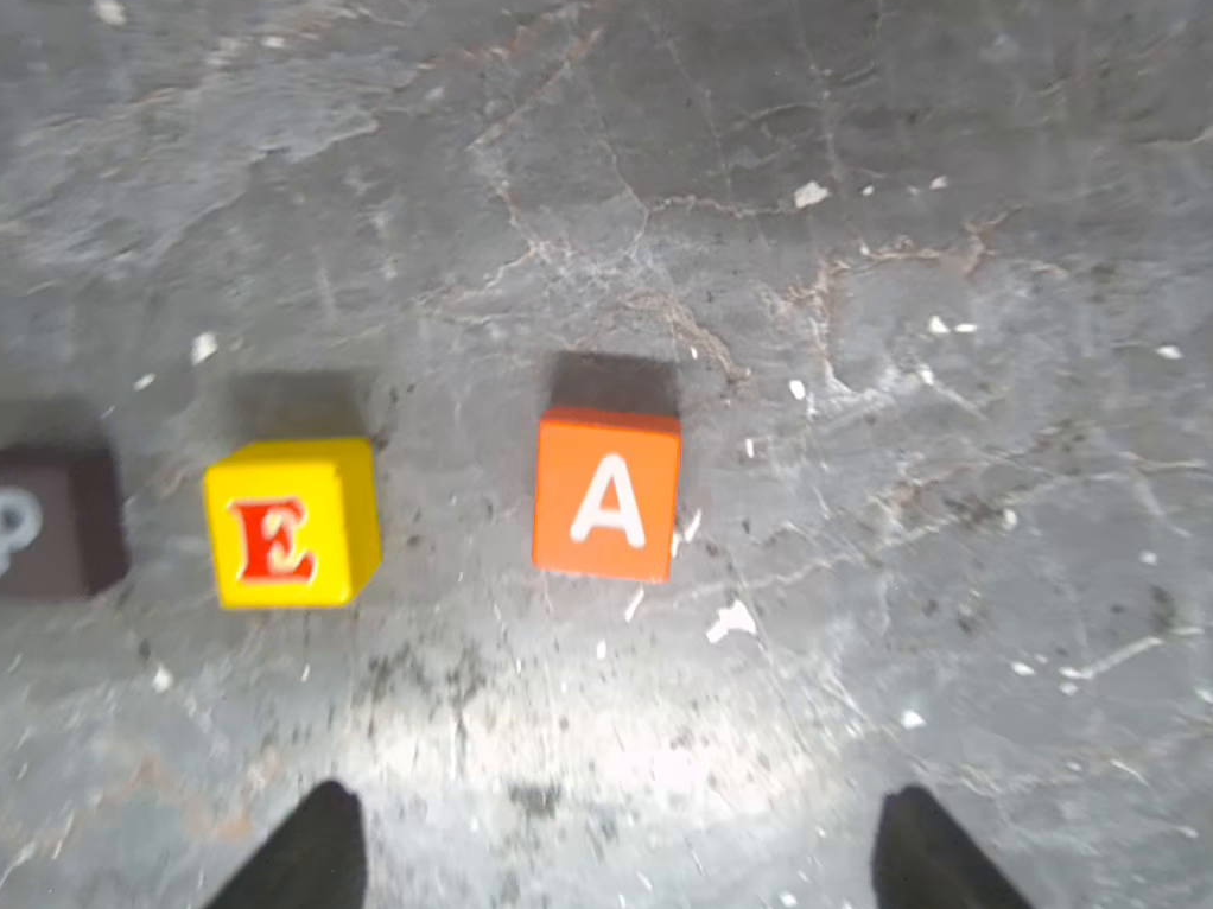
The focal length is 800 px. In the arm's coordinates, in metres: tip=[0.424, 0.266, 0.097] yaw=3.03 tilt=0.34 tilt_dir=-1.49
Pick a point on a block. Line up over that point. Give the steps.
Block: at (605, 455)
Spot straight below the gripper: (660, 576)
Error right in the image ≈ -0.012 m
Error up in the image ≈ 0.024 m
Image right, in the arm's axes = (cos(yaw), sin(yaw)) = (cos(3.03), sin(3.03)) = (-0.994, 0.111)
Image up, in the arm's axes = (-sin(yaw), cos(yaw)) = (-0.111, -0.994)
Move = error right × image right + error up × image up = -0.012 × (-0.994, 0.111) + 0.024 × (-0.111, -0.994) = (0.009, -0.025) m
Goal = tip + move = (0.424, 0.266) + (0.009, -0.025) = (0.433, 0.241) m
Length of the move = √(0.009² + (-0.025)²) = 0.027 m
Lined up already (within 0.02 m)? 0.027 ≥ 0.02, so no
